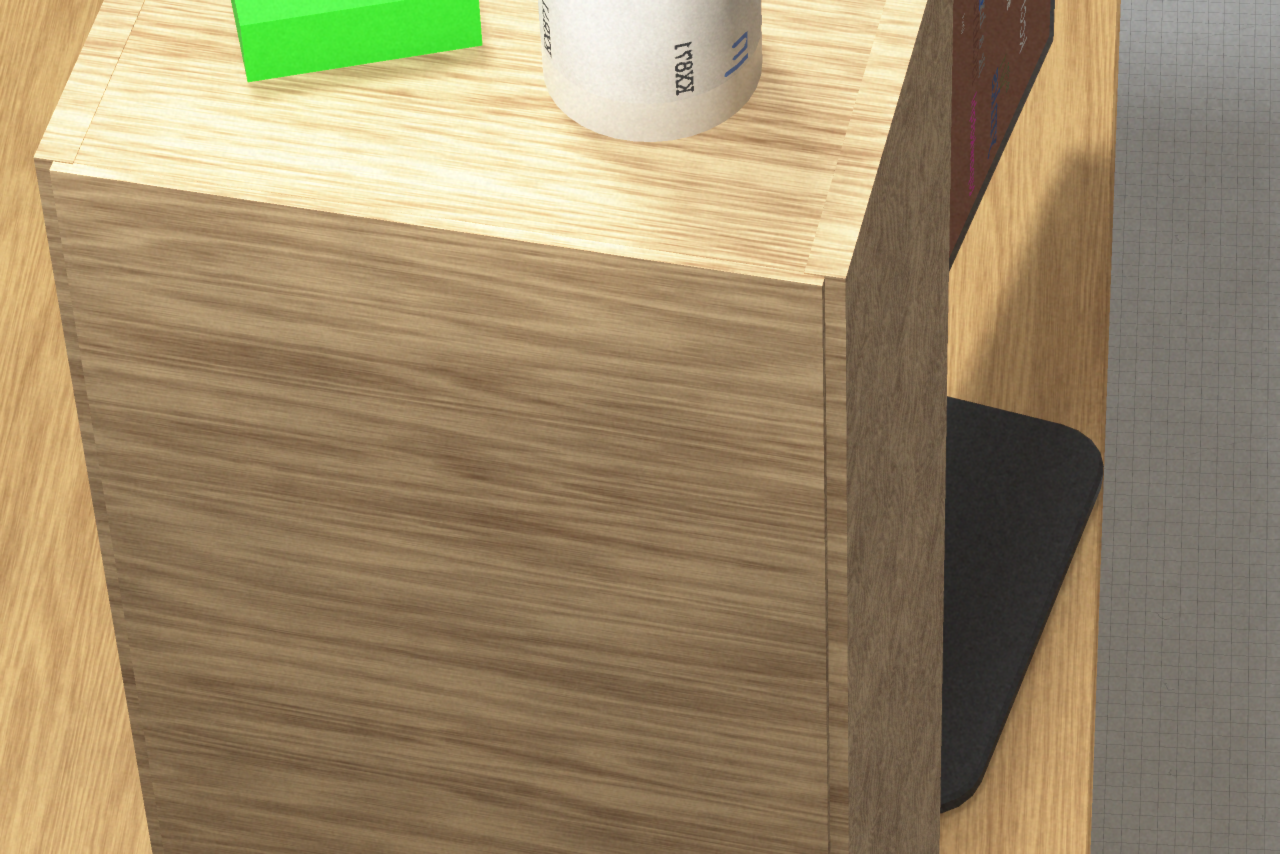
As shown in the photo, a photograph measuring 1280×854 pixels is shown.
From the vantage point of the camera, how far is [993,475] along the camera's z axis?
2201 mm

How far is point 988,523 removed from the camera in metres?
2.183

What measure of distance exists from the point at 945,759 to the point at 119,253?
0.723 meters

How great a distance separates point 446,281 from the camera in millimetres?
1430

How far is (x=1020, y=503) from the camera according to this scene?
7.184 ft

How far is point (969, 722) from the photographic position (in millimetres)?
2110

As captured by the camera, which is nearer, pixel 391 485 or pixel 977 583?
pixel 391 485

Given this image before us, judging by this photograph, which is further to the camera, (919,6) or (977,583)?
(977,583)

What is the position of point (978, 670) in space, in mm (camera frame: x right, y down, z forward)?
(141, 101, 2129)

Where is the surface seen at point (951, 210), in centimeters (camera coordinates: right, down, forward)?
(13.2, -9.2, 216.6)

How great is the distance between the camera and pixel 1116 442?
324.5 cm

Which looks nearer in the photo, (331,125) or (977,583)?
(331,125)

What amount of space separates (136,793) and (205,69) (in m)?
0.705

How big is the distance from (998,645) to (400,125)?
74.9 cm

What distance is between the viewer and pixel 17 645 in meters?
2.168

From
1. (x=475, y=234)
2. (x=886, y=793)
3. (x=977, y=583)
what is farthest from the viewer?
(x=977, y=583)

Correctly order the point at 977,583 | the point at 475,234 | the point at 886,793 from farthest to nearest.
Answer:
1. the point at 977,583
2. the point at 886,793
3. the point at 475,234

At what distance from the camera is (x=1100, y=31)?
7.867ft

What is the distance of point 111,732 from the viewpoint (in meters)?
2.135

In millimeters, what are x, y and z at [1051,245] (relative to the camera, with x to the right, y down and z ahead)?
(185, -82, 2306)

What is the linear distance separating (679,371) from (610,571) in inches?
3.73

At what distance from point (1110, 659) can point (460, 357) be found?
171.6 cm

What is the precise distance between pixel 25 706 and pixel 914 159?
2.494 ft
